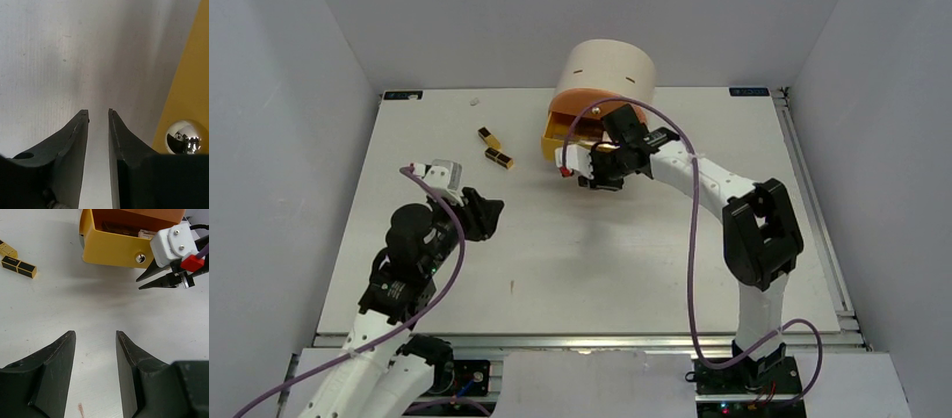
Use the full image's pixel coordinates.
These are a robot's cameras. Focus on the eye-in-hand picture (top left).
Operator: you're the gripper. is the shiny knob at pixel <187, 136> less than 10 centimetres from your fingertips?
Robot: yes
